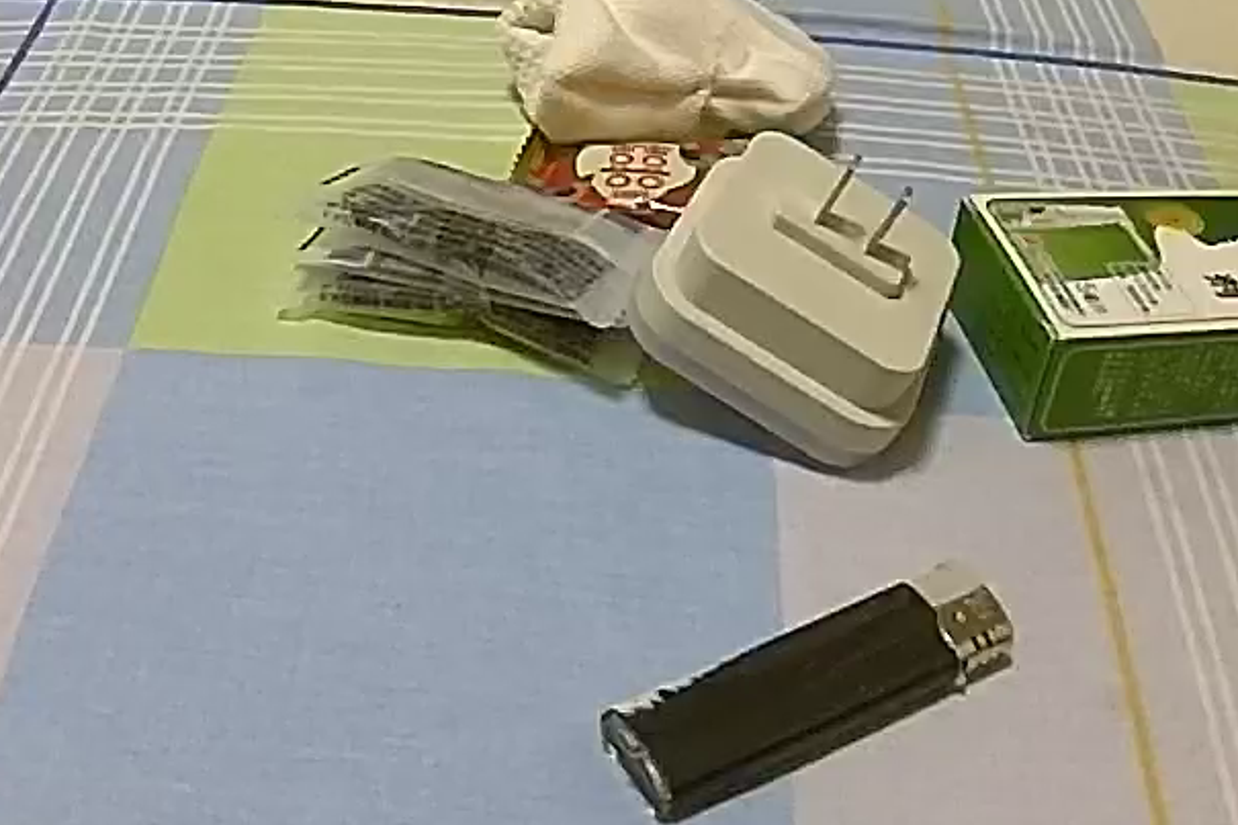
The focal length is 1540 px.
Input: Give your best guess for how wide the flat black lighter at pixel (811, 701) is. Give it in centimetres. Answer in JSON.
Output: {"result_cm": 2.4}
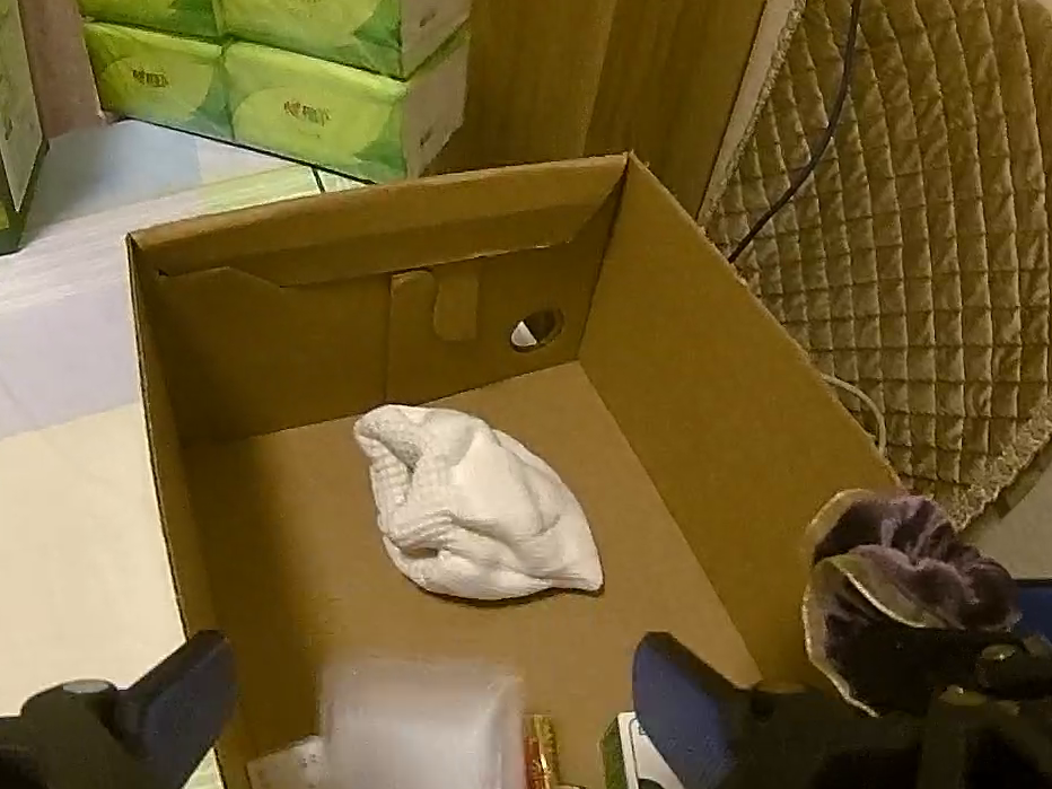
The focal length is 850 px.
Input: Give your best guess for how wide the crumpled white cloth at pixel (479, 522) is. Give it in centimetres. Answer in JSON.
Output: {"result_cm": 8.3}
